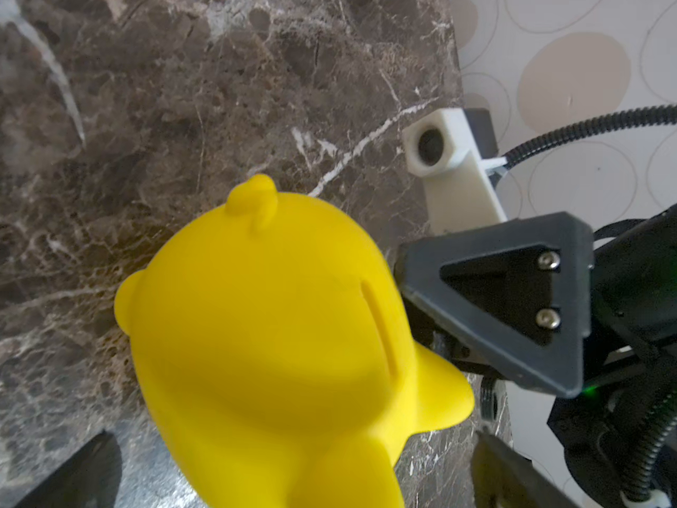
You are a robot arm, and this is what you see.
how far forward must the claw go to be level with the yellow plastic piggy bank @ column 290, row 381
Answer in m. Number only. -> 0.007
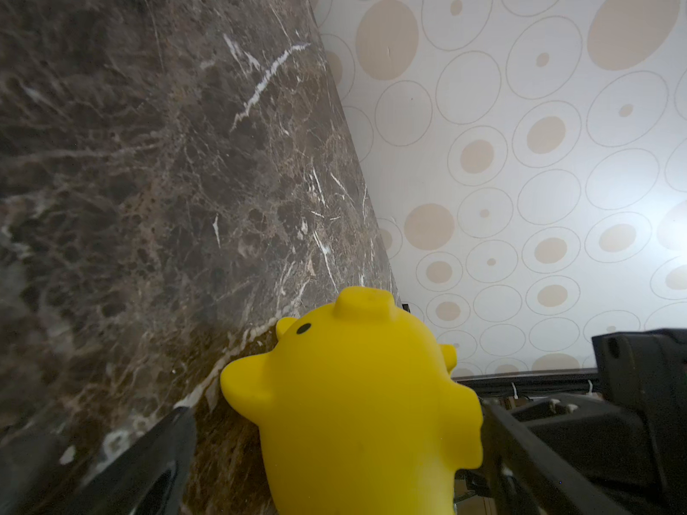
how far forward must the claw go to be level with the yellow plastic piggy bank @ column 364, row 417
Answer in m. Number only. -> 0.008
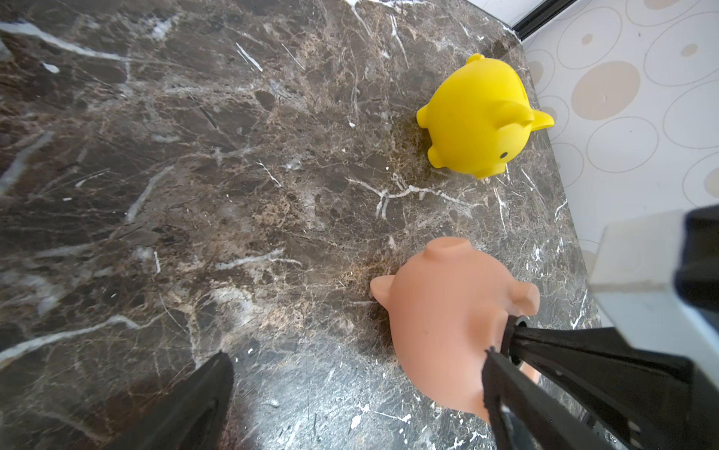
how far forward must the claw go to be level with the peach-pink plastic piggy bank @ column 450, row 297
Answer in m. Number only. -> 0.067
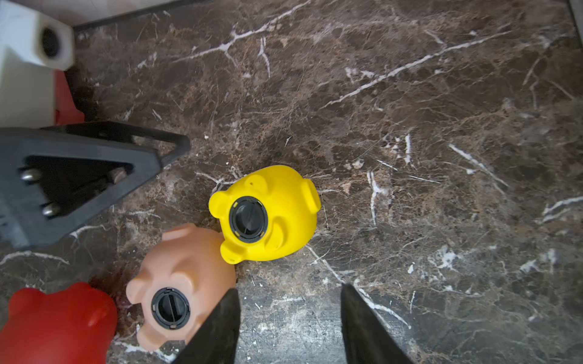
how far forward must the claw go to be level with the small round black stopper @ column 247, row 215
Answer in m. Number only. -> 0.116
